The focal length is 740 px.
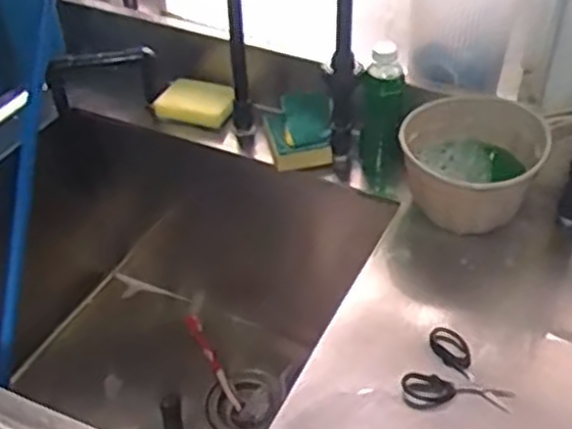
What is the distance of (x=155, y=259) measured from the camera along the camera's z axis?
1341 mm

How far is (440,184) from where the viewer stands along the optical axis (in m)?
0.861

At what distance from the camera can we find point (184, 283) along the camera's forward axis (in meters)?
1.430

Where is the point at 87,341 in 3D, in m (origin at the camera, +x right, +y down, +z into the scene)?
(-0.316, 0.204, 1.234)

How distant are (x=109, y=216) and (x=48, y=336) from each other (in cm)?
21.6

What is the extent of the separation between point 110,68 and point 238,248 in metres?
0.422

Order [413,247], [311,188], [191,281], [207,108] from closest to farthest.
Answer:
[413,247] < [207,108] < [311,188] < [191,281]

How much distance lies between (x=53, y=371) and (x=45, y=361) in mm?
21

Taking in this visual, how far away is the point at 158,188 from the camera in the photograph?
3.991ft

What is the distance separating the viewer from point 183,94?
41.13 inches

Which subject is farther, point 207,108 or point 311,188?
point 311,188

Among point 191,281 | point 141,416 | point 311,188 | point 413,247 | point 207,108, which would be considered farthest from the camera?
point 191,281

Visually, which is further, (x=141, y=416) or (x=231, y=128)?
(x=141, y=416)

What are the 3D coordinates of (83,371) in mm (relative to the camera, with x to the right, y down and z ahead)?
(-318, 248, 1222)

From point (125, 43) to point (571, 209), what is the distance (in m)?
0.650

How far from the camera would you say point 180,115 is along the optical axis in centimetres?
104.8

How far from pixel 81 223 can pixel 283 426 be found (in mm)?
580

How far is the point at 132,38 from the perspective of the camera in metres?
1.072

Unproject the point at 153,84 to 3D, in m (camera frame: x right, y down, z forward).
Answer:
(-0.188, -0.188, 1.080)

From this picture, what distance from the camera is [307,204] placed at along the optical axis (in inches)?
50.71

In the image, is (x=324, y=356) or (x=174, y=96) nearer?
(x=324, y=356)

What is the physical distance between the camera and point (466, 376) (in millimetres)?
739

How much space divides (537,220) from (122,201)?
639mm
